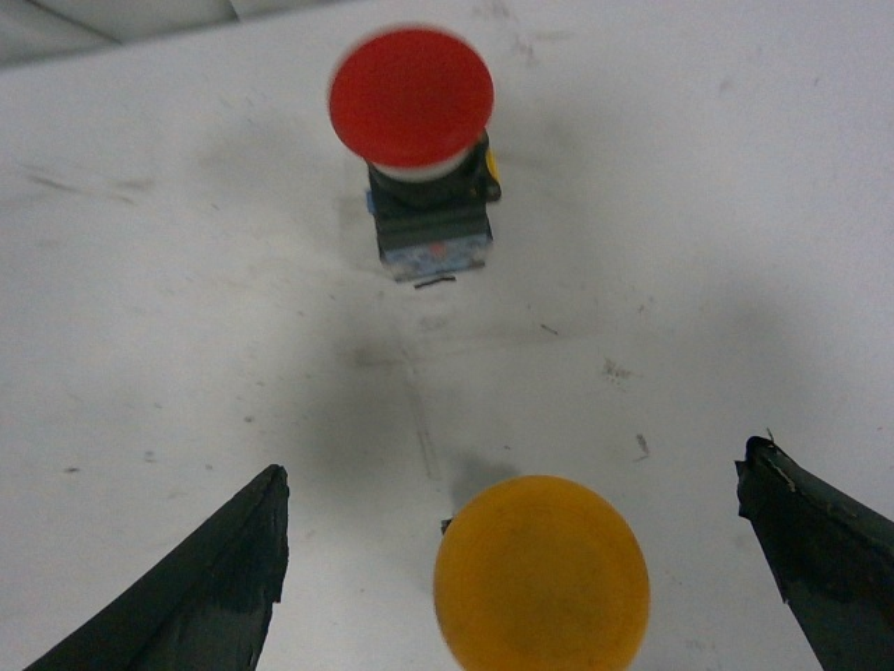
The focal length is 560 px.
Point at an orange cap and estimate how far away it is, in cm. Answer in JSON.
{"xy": [544, 571], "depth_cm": 9.6}
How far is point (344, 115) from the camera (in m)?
0.126
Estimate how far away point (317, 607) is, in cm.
16.7
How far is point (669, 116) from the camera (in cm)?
20.8
